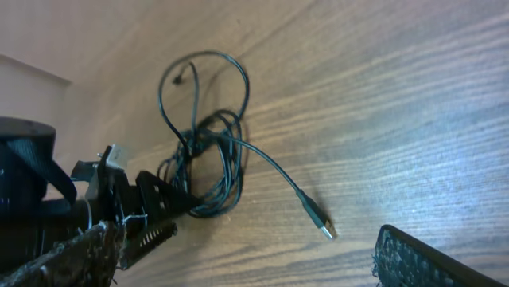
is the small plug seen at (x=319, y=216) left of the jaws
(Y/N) N
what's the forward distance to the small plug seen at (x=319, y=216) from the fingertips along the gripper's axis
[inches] 4.7
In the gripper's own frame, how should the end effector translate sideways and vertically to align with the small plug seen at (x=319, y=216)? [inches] 2.4 to the right; 3.6 down
